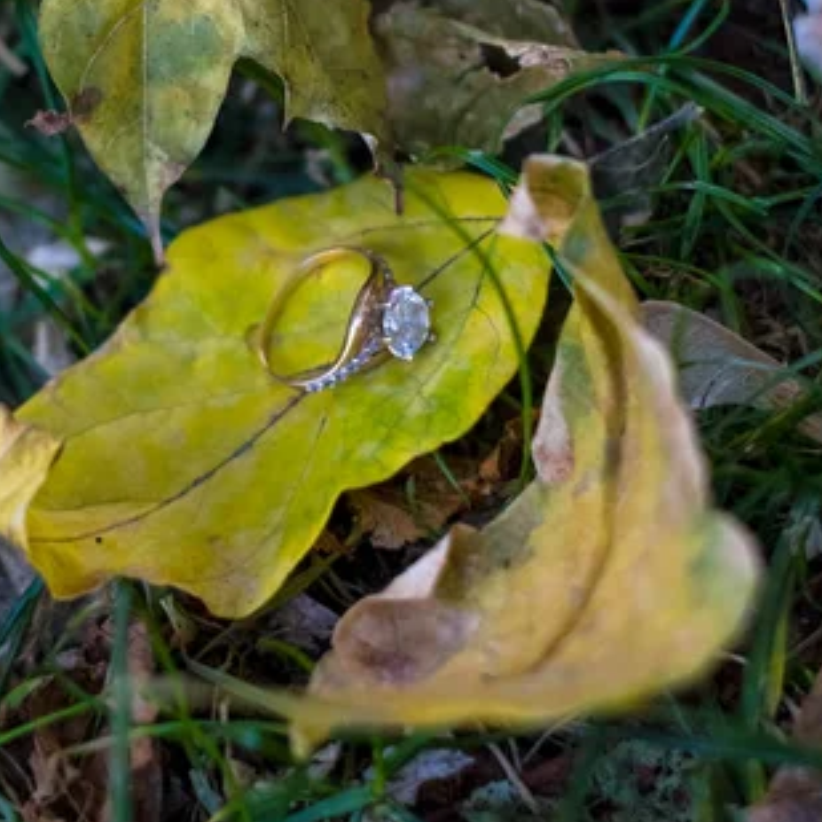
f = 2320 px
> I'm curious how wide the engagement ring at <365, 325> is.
0.017 m
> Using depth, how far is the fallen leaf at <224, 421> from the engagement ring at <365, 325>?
0.023 m
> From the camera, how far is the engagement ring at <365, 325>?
0.313 m
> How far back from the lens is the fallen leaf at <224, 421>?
0.310 m
